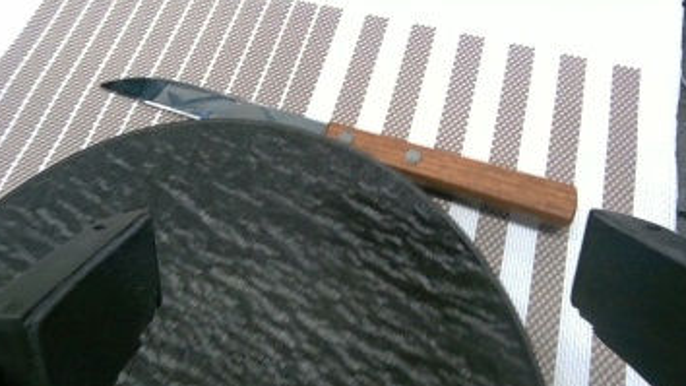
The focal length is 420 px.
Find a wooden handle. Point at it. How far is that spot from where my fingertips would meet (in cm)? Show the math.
Where the fingertips would meet: pixel (357, 229), depth ≈ 11.2 cm
Wooden handle: pixel (512, 191), depth ≈ 15.3 cm
Forward = object depth − fingertip depth = 15.3 − 11.2 = 4.1 cm
Right of the fingertips ≈ 6.0 cm
Down from the fingertips ≈ -1.1 cm
Total distance = √(forward² + right² + down²) = √(4.1² + 6.0² + (-1.1)²) = 7.3 cm
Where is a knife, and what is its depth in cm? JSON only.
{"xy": [460, 177], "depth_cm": 15.6}
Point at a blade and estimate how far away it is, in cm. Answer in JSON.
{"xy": [192, 101], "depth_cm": 18.7}
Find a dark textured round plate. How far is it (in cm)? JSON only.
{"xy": [336, 324], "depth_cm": 13.9}
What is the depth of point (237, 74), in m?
0.192
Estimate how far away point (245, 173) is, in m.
0.154
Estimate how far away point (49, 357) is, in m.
0.057
